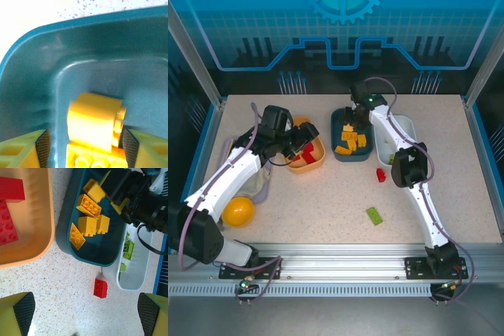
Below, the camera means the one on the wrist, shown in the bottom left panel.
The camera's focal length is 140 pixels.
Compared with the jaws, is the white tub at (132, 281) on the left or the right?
Hmm, right.

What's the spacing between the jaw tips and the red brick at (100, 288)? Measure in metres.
Roughly 0.312 metres.

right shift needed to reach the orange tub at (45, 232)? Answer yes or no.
No.

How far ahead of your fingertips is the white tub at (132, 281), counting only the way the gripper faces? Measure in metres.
0.311 metres from the fingertips.

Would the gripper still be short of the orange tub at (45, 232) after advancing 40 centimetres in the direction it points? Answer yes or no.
No.

